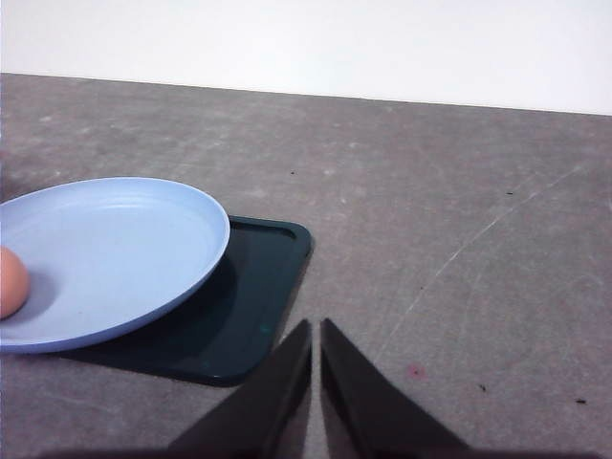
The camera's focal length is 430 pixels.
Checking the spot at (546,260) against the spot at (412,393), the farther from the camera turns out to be the spot at (546,260).
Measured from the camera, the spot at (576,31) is 24 inches away.
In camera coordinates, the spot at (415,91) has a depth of 27 inches.
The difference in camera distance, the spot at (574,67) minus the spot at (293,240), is 10 inches.
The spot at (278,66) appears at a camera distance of 27 inches.
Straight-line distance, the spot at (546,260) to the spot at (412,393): 7 inches.
